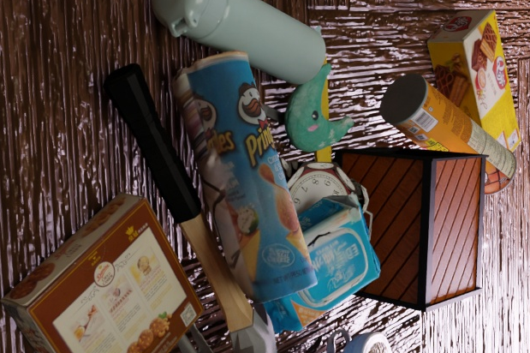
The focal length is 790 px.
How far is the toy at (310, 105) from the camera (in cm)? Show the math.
Edge pixels: (302, 83), (328, 147)
Actual size across the view ≈ 7.7 cm
Apparent size = √((328 - 302)² + (147 - 83)²) = 69 px
Depth = focal length · actual size / apparent size = 790 · 7.7 / 69 = 88.2 cm
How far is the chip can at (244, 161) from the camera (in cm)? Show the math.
Edge pixels: (207, 57), (278, 298)
Actual size across the view ≈ 23.4 cm
Apparent size = √((278 - 207)² + (298 - 57)²) = 251 px
Depth = focal length · actual size / apparent size = 790 · 23.4 / 251 = 73.6 cm
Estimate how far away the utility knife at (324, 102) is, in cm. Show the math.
Edge pixels: (319, 25), (320, 162)
Actual size across the view ≈ 16.2 cm
Apparent size = √((320 - 319)² + (162 - 25)²) = 137 px
Depth = focal length · actual size / apparent size = 790 · 16.2 / 137 = 93.4 cm
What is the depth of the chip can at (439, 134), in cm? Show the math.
Edge pixels: (389, 86), (506, 185)
Actual size across the view ≈ 20.8 cm
Apparent size = √((506 - 389)² + (185 - 86)²) = 153 px
Depth = focal length · actual size / apparent size = 790 · 20.8 / 153 = 107.4 cm
